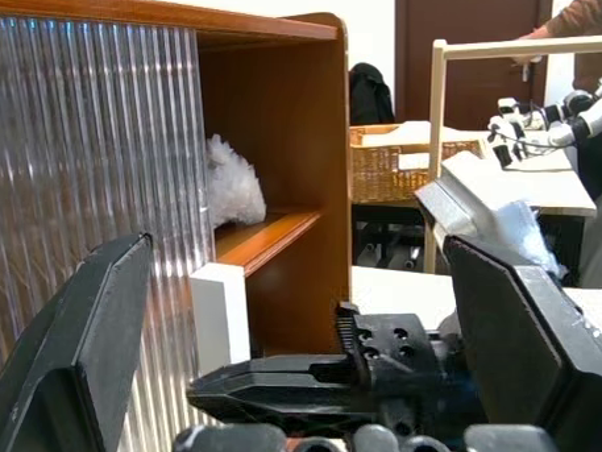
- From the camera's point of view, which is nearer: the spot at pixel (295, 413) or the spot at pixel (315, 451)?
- the spot at pixel (315, 451)
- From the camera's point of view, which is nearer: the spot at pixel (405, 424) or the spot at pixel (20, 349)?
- the spot at pixel (20, 349)
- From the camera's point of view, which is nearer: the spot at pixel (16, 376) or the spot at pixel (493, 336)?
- the spot at pixel (16, 376)
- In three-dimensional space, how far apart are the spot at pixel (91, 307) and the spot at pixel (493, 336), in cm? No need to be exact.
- ~7 cm
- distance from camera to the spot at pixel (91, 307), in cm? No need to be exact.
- ~8 cm
